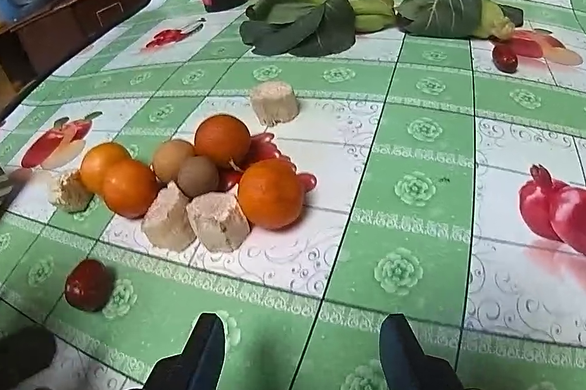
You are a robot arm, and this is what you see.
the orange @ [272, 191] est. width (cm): 3
